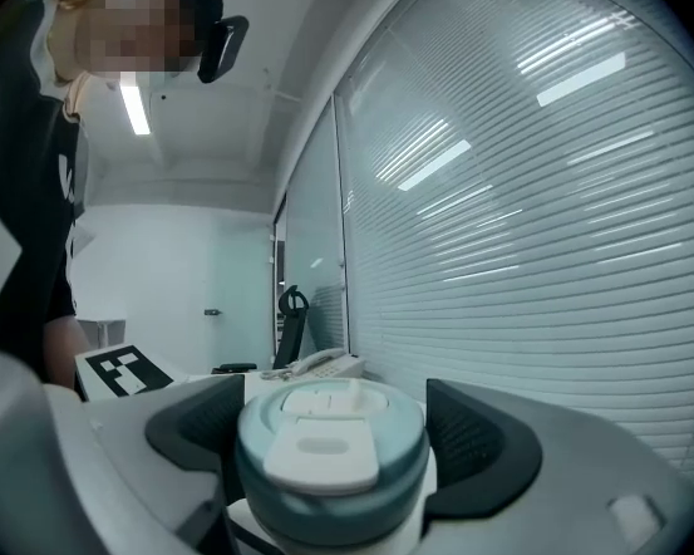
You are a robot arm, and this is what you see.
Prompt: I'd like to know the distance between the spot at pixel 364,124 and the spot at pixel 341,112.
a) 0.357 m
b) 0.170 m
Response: a)

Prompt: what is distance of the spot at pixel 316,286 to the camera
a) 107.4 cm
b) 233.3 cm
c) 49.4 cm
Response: a)

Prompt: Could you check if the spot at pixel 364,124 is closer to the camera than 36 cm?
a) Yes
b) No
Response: b)

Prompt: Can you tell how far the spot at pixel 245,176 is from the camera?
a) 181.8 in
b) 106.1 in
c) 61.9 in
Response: b)

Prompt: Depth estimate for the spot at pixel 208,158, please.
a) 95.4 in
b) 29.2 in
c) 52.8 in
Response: a)

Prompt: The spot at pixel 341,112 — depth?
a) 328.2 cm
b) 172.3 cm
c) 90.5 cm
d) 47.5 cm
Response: c)

